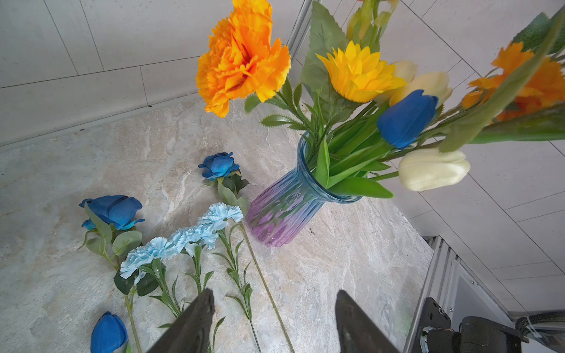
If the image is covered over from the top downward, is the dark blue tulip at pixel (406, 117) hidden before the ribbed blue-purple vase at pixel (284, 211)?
yes

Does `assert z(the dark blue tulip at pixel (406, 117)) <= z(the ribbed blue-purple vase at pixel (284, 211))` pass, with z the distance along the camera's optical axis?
yes

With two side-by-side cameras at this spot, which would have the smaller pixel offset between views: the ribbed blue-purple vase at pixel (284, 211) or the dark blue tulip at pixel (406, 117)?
the ribbed blue-purple vase

